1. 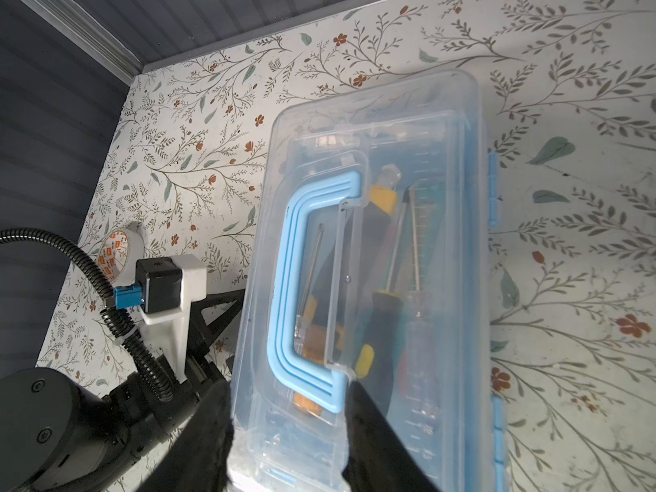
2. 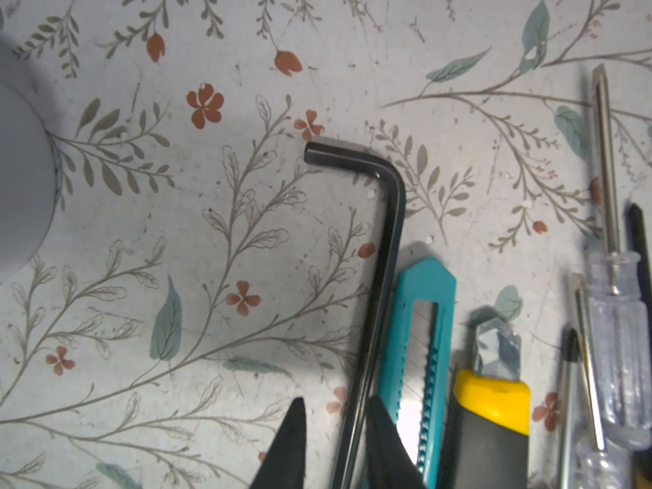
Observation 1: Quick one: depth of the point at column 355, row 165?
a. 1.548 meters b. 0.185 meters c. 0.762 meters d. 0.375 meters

b.

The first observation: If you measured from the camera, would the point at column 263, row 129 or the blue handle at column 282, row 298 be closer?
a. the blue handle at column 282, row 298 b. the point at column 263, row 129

a.

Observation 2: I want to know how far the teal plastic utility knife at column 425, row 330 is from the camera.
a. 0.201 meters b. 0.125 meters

b.

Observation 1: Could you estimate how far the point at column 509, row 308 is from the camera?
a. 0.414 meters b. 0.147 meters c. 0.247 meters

c.

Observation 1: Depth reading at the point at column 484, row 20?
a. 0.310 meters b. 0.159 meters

a.

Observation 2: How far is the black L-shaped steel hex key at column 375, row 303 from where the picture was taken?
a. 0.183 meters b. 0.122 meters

b.

